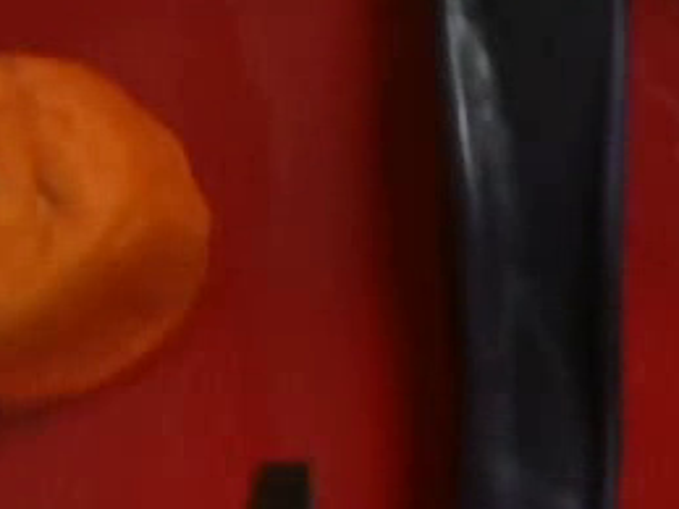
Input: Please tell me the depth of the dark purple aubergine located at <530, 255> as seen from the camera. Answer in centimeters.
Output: Approximately 29.0 centimeters
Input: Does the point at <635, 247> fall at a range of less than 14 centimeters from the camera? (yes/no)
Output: No
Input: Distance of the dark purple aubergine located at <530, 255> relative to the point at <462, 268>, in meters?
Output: Approximately 0.013 meters
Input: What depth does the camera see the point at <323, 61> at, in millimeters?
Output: Approximately 315 millimeters
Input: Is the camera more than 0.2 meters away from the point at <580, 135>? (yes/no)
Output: Yes
